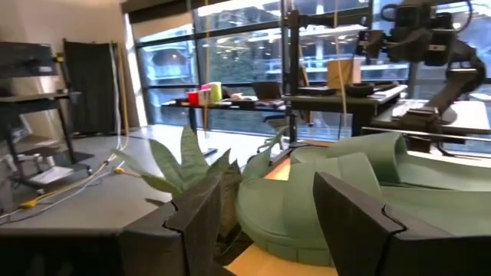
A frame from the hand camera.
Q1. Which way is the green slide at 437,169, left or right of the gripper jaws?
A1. right

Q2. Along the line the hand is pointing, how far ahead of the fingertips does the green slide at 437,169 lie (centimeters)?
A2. 16.4

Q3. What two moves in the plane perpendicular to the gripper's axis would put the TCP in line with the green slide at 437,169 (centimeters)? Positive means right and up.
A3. [21.2, -7.5]

